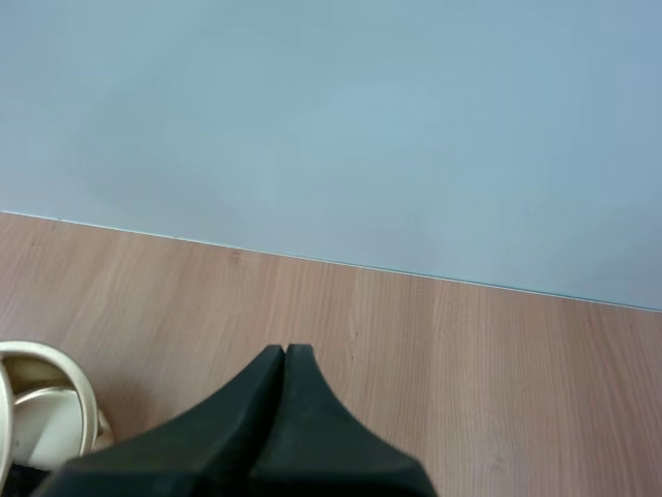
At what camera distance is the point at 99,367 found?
0.372 metres

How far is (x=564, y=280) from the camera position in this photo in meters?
0.377

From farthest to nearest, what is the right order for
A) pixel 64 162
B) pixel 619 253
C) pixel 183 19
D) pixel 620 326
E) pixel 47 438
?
pixel 620 326 → pixel 64 162 → pixel 619 253 → pixel 47 438 → pixel 183 19

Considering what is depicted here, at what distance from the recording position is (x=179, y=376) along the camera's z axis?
36.8cm

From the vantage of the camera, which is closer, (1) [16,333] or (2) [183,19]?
(2) [183,19]

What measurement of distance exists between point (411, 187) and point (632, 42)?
0.152 metres

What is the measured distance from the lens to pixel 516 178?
0.279m

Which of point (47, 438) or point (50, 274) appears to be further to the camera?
point (50, 274)

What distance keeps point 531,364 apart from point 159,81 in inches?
15.22

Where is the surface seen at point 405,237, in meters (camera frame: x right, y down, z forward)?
(0.066, -0.014, 0.364)

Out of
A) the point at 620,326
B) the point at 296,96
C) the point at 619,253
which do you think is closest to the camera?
the point at 296,96

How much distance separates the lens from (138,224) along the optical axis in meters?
0.435

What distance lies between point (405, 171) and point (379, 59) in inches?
3.54

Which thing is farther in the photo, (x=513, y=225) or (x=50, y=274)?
(x=50, y=274)

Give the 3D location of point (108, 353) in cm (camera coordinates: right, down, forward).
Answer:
(-21.5, 9.6, 37.9)

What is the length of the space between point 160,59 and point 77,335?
0.284m

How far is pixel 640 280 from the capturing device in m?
0.357

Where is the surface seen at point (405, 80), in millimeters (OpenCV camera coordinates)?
(41, -99, 229)

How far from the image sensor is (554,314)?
0.398 meters

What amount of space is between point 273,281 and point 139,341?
0.141 metres

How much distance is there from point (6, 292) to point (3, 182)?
11.4cm

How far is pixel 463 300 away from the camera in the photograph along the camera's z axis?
0.406 meters

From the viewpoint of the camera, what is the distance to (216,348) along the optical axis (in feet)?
1.252
